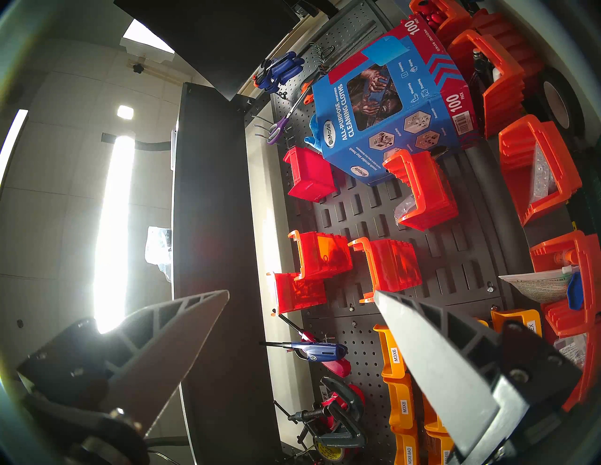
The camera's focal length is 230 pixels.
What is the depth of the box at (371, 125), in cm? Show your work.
Physical span ≈ 23.4 cm
Edge pixels: (323, 157), (457, 69)
Span in pixels = √((457 - 323)² + (157 - 69)²) = 160 px
Distance from the camera = focal length × physical span / span in pixels = 230 × 23.4 / 160 = 33.6 cm
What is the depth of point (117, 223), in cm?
70.7
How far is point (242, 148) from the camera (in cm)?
95.9
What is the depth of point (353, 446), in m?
0.360
